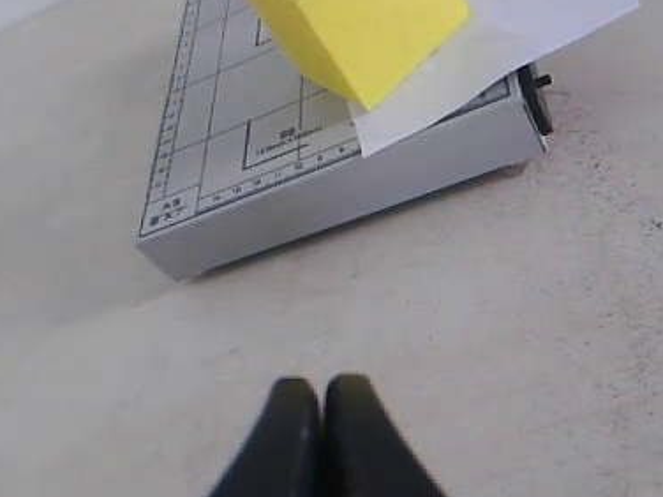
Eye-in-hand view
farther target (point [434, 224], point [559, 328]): Point [434, 224]
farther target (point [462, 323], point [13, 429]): Point [13, 429]
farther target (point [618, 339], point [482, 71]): Point [482, 71]
